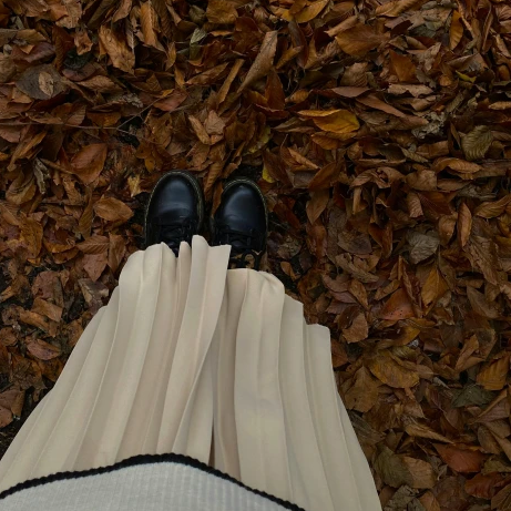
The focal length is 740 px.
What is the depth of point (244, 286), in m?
1.16
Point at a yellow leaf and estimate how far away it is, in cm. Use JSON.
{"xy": [333, 120], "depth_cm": 129.9}
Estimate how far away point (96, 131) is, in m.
1.36
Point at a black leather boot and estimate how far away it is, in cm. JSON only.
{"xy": [242, 223], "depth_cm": 136.9}
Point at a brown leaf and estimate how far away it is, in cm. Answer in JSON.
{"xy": [261, 61], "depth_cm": 129.0}
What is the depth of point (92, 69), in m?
1.33
